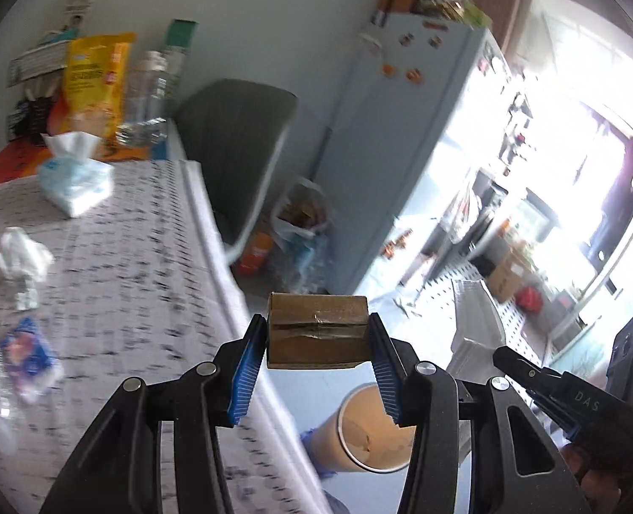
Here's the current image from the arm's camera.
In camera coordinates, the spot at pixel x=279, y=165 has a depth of 117.0 cm.
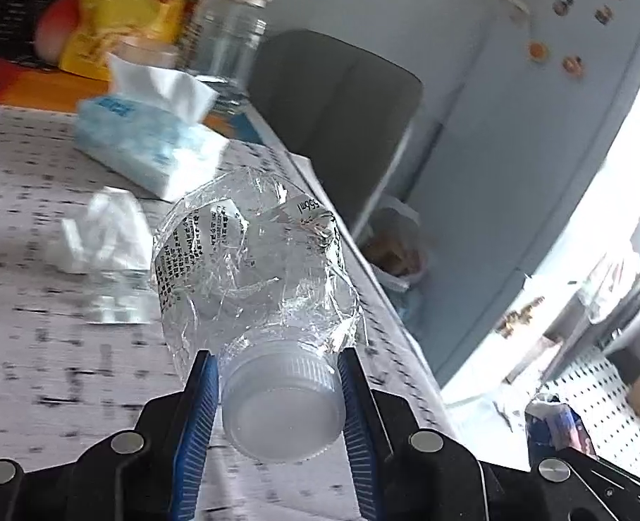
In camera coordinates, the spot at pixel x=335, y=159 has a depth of 90.5 cm.
